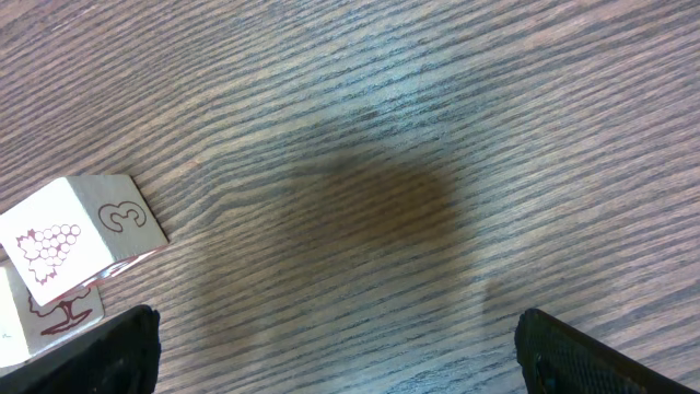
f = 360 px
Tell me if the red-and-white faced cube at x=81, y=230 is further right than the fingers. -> no
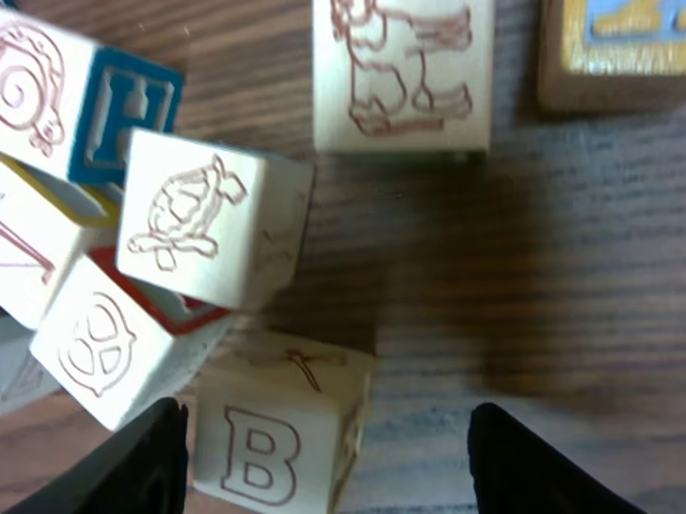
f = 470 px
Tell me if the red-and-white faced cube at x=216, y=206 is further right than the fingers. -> no
